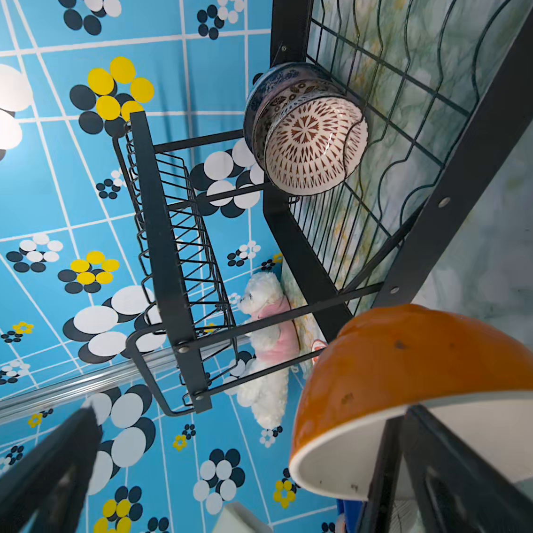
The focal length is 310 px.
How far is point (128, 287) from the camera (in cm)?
69.8
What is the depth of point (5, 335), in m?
0.676
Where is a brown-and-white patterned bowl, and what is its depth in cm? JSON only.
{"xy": [315, 142], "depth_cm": 34.8}
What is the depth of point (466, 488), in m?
0.065
